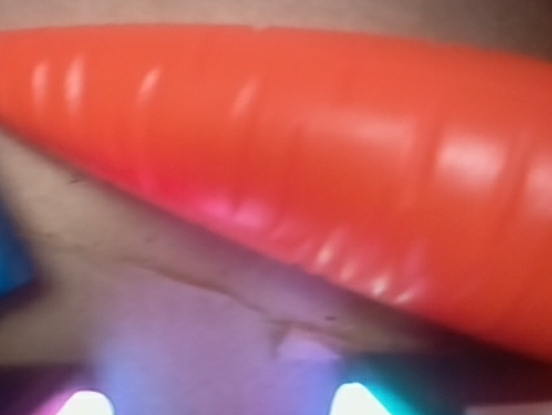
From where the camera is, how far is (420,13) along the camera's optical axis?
0.262 feet

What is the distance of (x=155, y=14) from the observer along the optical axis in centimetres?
6.8

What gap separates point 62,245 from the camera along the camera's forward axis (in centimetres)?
6.3

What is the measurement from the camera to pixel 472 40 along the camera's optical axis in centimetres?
8.2

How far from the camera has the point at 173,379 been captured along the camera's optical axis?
0.066m

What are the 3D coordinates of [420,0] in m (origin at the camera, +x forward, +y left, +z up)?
(0.080, -0.025, 0.036)

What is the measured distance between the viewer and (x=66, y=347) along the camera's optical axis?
62 millimetres

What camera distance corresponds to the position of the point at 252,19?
0.072 m

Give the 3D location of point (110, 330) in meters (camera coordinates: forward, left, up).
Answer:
(0.064, 0.026, -0.020)

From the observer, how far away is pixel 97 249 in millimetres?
64

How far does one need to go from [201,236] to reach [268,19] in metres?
0.038

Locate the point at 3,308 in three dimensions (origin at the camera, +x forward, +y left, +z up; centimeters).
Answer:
(6.0, 4.3, -1.6)

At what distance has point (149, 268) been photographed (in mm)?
66
